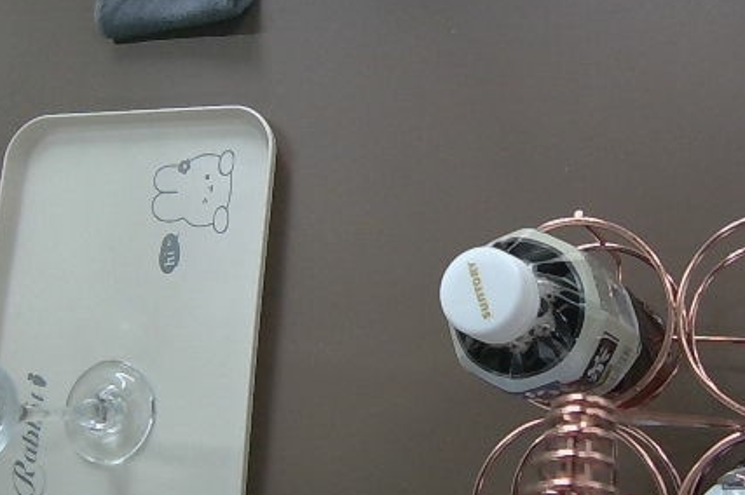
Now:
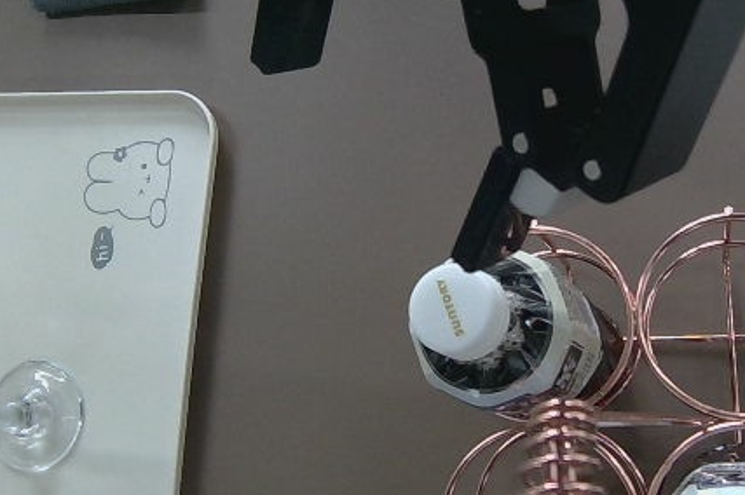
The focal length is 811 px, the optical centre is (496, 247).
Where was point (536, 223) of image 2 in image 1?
[581, 215]
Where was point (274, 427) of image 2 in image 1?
[334, 416]
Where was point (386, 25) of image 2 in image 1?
[430, 39]
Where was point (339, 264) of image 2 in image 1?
[391, 261]
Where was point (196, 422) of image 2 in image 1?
[260, 413]
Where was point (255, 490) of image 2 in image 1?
[317, 475]
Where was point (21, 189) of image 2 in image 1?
[93, 201]
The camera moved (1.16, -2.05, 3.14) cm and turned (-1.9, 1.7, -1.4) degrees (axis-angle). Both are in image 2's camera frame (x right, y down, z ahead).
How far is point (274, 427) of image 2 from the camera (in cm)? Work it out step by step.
In image 1: (334, 416)
Lens distortion: small
With the camera's turn undone = (334, 416) rotated by (1.9, -1.7, 1.4) degrees = (306, 385)
Disparity in y = 385 - 427 = -42 px
Pixels from centre = 385 - 247 = 138 px
Depth = (focal length * move down - pixels from centre * move ahead) / disparity = (811 * (-2.05) - 138 * 3.14) / (-42) = (-1662.55 - 433.32) / (-42) = -2095.87 / (-42) = 49.9 cm
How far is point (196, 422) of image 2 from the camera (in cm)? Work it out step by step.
In image 1: (260, 413)
Lens distortion: small
With the camera's turn undone = (260, 413) rotated by (1.9, -1.7, 1.4) degrees = (232, 380)
Disparity in y = 380 - 422 = -42 px
Pixels from centre = 380 - 247 = 133 px
Depth = (focal length * move down - pixels from centre * move ahead) / disparity = (811 * (-2.05) - 133 * 3.14) / (-42) = (-1662.55 - 417.62) / (-42) = -2080.17 / (-42) = 49.5 cm
